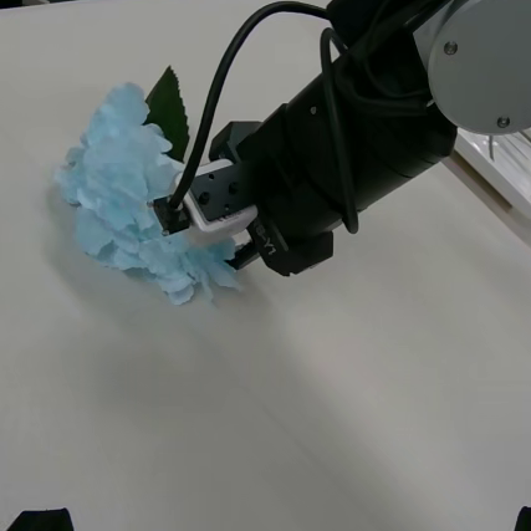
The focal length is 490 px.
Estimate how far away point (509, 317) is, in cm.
57.1
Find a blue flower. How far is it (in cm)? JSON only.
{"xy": [123, 189], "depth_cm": 33.4}
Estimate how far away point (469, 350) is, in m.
0.51
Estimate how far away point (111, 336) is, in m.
0.34
